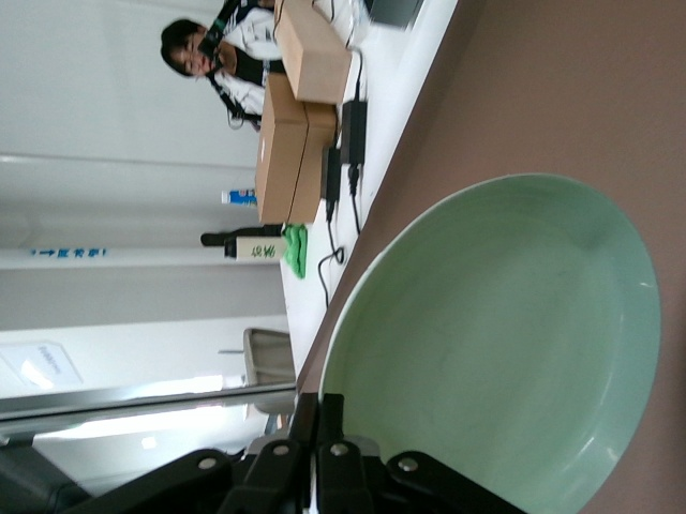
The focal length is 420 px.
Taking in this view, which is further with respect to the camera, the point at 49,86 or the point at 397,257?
the point at 49,86

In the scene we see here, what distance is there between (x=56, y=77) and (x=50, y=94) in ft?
0.309

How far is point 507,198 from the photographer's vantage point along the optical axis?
0.550 ft

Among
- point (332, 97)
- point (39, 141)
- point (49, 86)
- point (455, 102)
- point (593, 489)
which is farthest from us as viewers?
point (39, 141)

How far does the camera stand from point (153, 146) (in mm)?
2297

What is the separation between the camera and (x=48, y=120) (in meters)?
2.102

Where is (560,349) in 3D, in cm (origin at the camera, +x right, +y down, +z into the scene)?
(10.5, 4.3, 20.4)

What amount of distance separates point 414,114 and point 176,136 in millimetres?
2101

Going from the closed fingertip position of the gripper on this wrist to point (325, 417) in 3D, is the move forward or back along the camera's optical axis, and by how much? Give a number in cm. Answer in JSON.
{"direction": "back", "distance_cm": 2.5}

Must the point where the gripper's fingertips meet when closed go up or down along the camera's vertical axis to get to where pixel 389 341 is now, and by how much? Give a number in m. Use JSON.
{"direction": "up", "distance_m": 0.029}

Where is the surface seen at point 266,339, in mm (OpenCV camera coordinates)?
(-298, 292, 1546)

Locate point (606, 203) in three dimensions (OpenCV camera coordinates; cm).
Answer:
(10.8, -2.4, 17.2)

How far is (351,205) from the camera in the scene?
2.514 feet

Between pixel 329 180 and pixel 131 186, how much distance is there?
6.567ft

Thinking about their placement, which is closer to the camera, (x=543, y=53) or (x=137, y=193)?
(x=543, y=53)

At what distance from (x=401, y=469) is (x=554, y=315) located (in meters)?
0.129

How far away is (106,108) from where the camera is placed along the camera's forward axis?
2.128 metres

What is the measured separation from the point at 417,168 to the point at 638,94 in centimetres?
28.4

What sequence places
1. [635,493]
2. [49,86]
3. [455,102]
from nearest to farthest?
[635,493], [455,102], [49,86]

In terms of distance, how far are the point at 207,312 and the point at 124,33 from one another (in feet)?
5.016

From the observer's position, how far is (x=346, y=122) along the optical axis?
2.406 feet

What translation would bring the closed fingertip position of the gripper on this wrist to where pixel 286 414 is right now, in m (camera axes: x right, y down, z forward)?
(-0.177, 0.420, 1.139)

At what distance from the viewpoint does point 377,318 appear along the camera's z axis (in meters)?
0.166

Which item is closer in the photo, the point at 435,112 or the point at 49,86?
the point at 435,112

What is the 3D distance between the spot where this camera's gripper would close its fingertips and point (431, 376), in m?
0.057

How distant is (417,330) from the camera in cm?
18.2

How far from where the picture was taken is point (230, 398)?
120.2 centimetres
